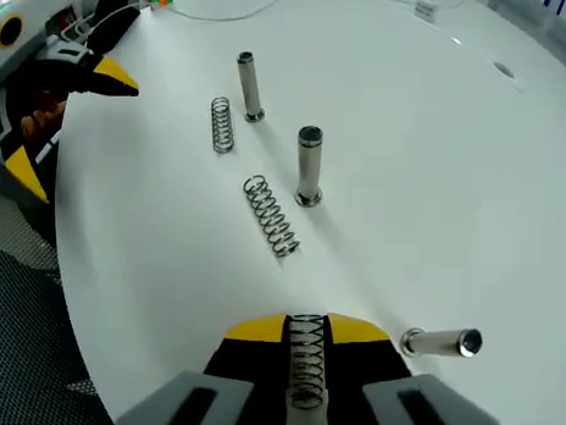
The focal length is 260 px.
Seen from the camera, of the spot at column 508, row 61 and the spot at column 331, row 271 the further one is the spot at column 508, row 61.
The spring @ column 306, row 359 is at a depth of 5 inches.
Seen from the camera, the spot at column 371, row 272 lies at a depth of 6 inches.
